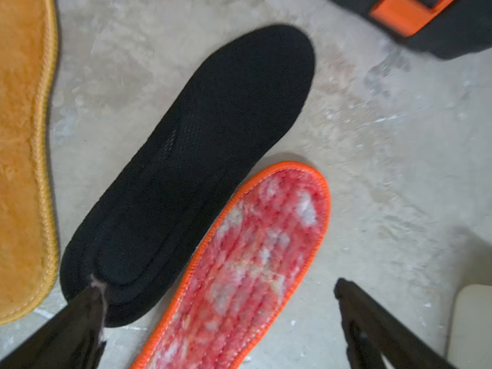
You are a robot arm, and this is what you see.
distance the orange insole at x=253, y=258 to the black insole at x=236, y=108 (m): 0.10
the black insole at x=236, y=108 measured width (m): 0.07
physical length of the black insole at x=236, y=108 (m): 0.22
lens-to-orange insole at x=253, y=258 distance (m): 0.16
